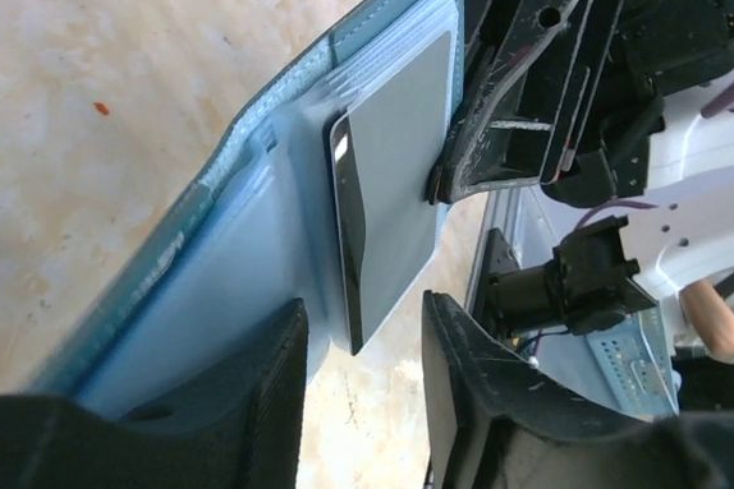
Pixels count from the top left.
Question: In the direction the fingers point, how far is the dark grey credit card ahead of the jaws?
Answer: The dark grey credit card: 2.7 cm.

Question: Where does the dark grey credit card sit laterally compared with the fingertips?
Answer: Roughly 0.7 cm right for the dark grey credit card.

